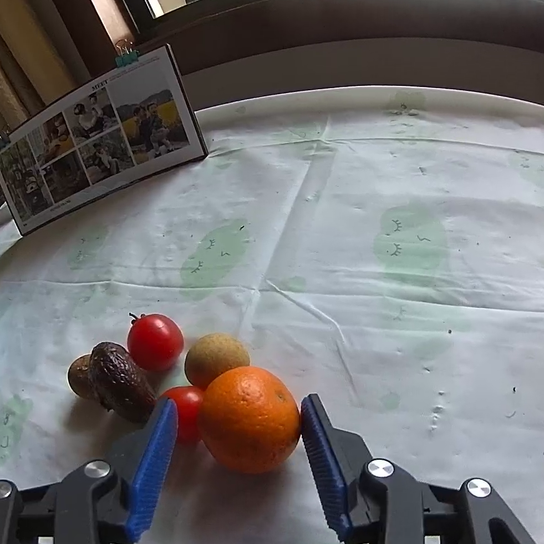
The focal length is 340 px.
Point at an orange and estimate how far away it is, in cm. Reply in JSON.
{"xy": [249, 417], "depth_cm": 10.6}
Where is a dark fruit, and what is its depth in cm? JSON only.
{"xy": [120, 385], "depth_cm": 13.5}
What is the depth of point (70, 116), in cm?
31.7
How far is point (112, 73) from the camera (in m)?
0.29
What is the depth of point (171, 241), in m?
0.25
